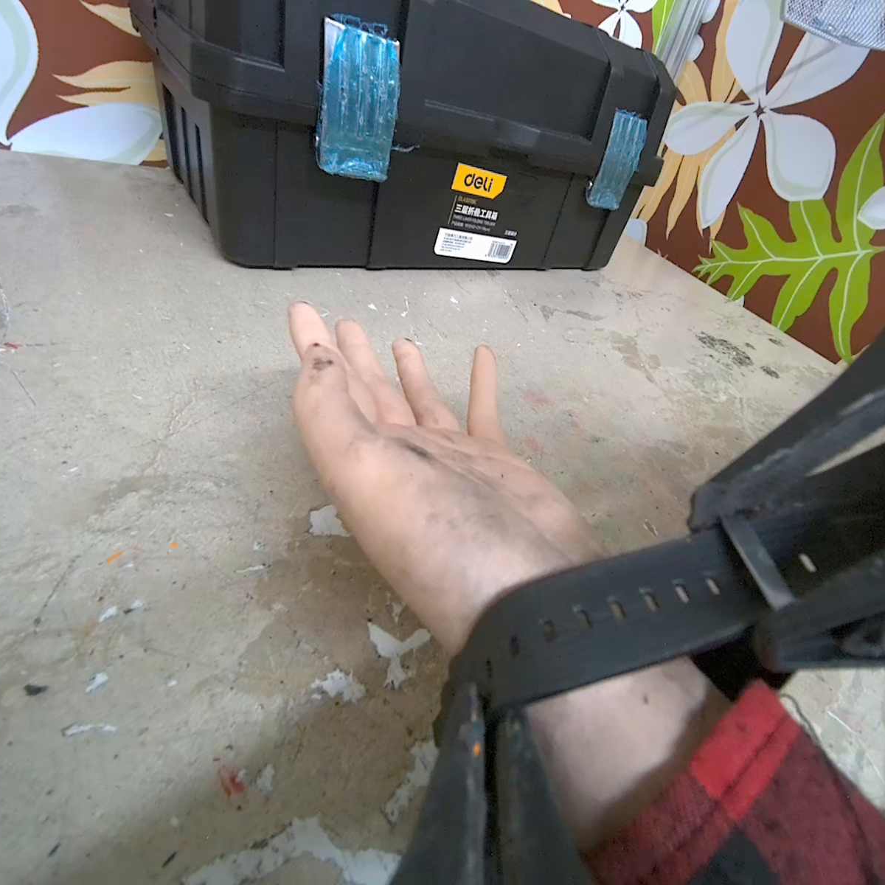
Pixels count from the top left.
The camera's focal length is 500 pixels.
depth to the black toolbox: 35.7 centimeters.
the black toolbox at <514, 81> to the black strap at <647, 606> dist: 37.6 centimeters.
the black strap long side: 6.1 centimeters.
